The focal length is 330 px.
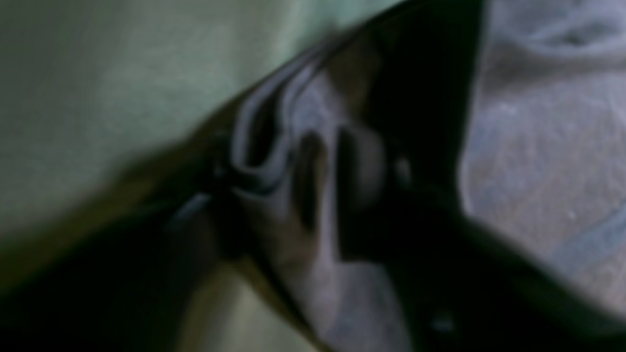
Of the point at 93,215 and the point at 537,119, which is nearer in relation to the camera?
the point at 93,215

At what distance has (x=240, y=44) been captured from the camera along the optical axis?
11.0cm

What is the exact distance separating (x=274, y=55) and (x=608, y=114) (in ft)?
0.819

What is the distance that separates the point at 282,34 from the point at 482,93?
4.26 inches

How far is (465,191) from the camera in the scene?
0.171 m

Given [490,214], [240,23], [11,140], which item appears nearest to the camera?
[11,140]

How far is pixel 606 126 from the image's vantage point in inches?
9.27

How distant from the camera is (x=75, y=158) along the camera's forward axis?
0.092 metres

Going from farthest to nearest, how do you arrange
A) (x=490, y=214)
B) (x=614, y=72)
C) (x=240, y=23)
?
(x=614, y=72) → (x=490, y=214) → (x=240, y=23)

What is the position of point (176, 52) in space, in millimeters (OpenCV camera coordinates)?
(-44, -39, 100)

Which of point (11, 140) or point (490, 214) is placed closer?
point (11, 140)

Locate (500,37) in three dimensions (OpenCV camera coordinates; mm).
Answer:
(91, -68, 160)

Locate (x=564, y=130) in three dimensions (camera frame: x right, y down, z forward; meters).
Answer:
(0.156, -0.029, 0.209)

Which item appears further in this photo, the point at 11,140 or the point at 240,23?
the point at 240,23

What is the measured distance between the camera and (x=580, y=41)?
0.191 metres

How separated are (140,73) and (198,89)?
1.8 centimetres

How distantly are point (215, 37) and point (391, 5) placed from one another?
0.072 m

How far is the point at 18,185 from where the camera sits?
0.086 meters

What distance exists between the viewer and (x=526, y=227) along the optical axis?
20.9 cm

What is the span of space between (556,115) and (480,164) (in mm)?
73

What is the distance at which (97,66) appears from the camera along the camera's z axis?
0.297 feet

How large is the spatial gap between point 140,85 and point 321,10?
0.072 metres

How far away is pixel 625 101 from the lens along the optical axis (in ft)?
0.799
